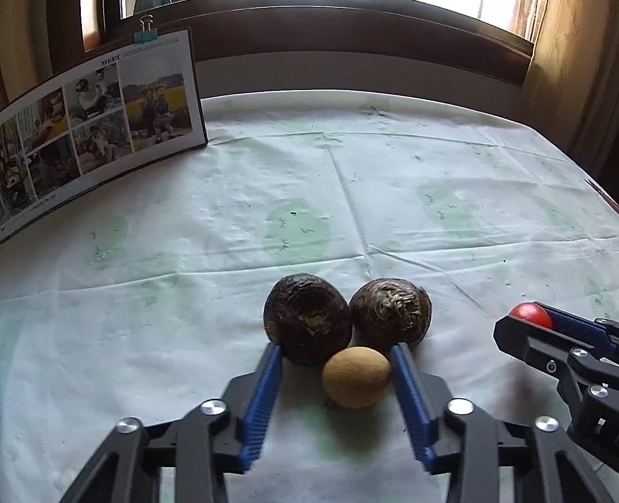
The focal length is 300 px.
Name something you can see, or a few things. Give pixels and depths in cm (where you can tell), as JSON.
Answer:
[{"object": "table", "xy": [459, 192], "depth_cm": 24.3}, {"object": "small tan fruit", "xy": [356, 376], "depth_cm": 10.9}, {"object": "photo board", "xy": [91, 128]}]

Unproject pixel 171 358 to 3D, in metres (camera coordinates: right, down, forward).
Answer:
(-0.071, 0.052, 0.133)

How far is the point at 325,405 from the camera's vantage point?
0.118 meters

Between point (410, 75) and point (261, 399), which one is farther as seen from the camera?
point (410, 75)

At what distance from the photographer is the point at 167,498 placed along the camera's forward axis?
0.271 feet

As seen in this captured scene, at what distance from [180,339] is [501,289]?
194mm

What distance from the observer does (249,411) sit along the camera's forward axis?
7.6 centimetres

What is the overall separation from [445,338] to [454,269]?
5.3cm

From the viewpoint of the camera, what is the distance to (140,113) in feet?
0.829

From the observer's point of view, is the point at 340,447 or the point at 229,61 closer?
the point at 340,447

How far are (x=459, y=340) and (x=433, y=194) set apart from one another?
0.139 meters

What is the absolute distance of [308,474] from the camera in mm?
96

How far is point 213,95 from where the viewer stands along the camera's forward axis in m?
0.585

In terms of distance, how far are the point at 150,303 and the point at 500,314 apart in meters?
0.209

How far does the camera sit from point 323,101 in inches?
14.50

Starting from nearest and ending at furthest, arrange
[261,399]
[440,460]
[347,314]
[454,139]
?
[440,460]
[261,399]
[347,314]
[454,139]

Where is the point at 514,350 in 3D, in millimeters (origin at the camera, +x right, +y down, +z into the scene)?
(96, 45, 110)

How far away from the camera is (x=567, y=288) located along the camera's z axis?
16.2cm
